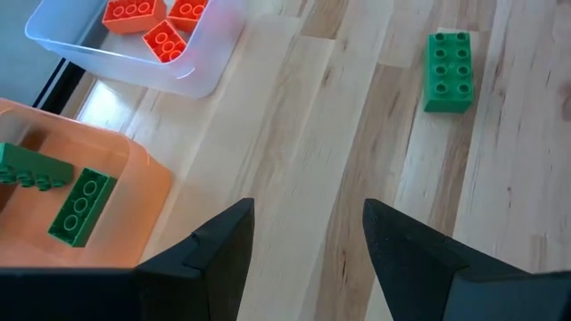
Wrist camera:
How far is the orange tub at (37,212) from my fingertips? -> From the end effector fingertips to the orange tub at (37,212) it is 30.7cm.
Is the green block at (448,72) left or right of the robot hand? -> To line up with the green block at (448,72), the gripper must shift right.
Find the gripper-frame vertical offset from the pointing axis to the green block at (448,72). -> The up/down move of the end effector in its own frame that lines it up with the green block at (448,72) is 4.5cm up.
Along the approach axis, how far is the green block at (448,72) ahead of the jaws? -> The forward offset of the green block at (448,72) from the gripper's fingertips along the approach axis is 13.9cm.
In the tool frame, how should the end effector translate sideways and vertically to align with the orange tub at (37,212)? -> To center the orange tub at (37,212) on the tool axis, the gripper moves 25.4cm left and 8.5cm down.
